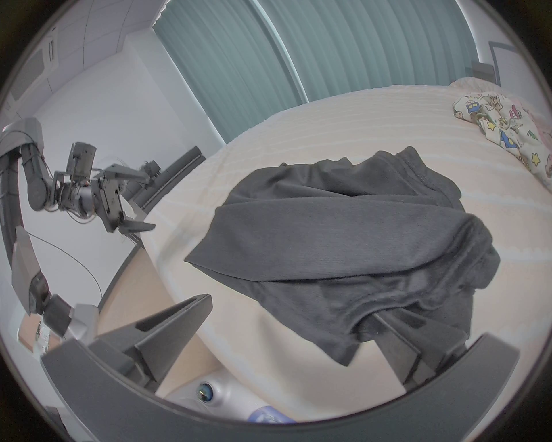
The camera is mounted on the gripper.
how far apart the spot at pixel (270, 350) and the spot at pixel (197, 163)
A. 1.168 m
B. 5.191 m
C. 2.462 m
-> C
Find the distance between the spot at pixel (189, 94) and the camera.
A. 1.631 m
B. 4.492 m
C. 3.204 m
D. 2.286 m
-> A
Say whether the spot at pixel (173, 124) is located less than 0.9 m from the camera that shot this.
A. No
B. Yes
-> A
